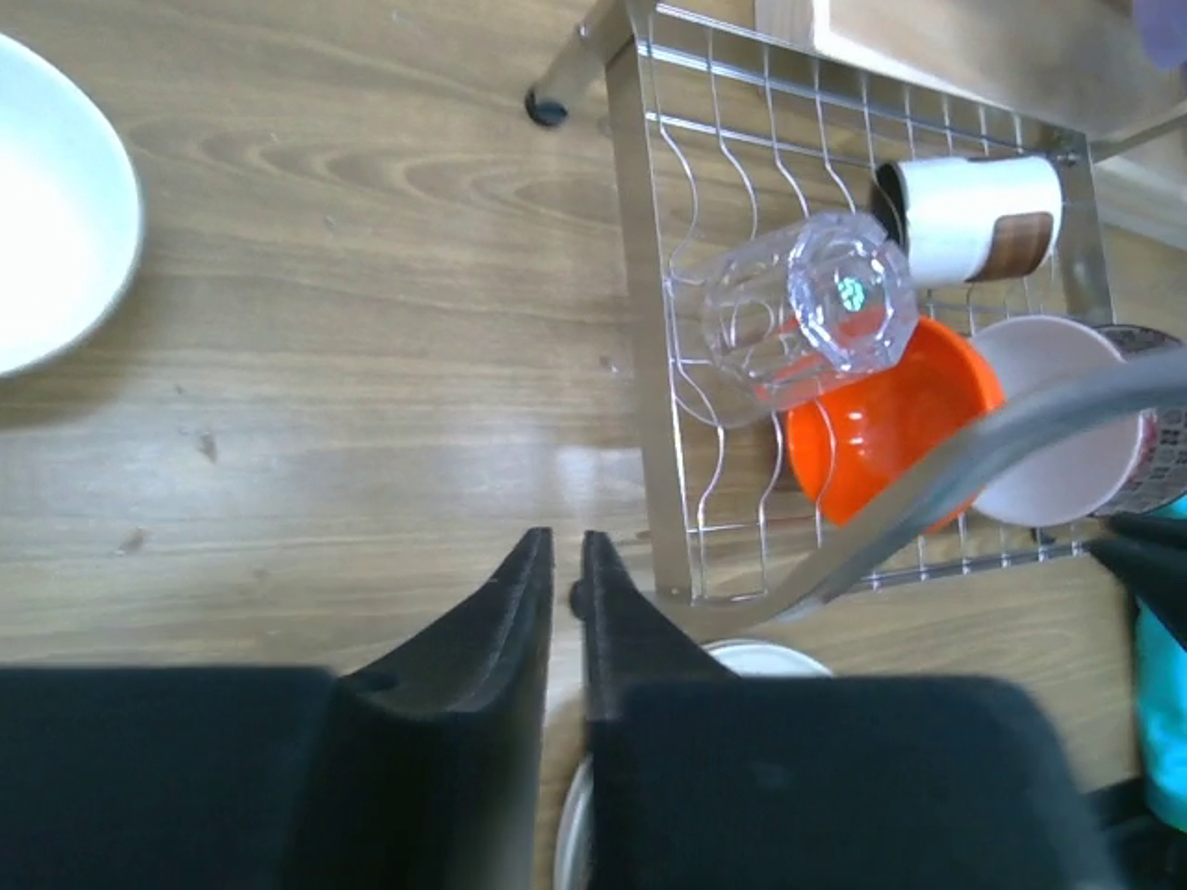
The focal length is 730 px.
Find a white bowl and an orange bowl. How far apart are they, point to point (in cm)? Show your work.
White bowl: pixel (71, 214), depth ≈ 26.5 cm
Orange bowl: pixel (887, 418), depth ≈ 36.8 cm
Offset across the image ≈ 34.9 cm
Depth offset = 36.8 − 26.5 = 10.3 cm
Distance = √(offset across the image² + depth offset²) = √(34.9² + 10.3²) = 36.4 cm
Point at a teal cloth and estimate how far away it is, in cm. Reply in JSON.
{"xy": [1152, 653], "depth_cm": 56.8}
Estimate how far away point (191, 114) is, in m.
0.31
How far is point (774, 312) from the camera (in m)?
0.29
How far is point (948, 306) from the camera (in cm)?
52.3
